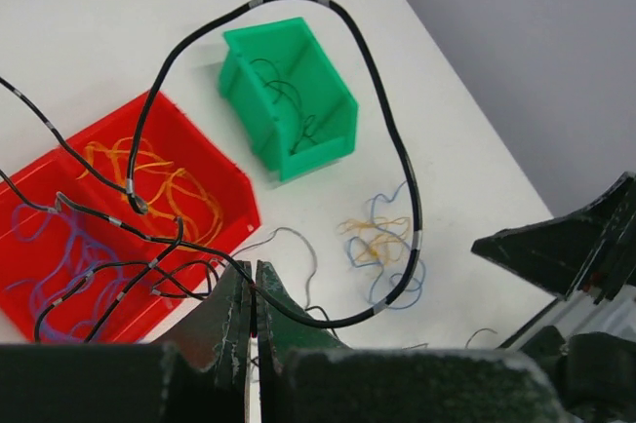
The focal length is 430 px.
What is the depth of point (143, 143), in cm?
47.9
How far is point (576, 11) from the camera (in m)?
0.610
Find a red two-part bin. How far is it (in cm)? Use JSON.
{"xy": [24, 249], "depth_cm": 40.4}
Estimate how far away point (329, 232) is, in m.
0.534
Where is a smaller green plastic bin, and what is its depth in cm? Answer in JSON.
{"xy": [283, 89], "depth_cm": 58.7}
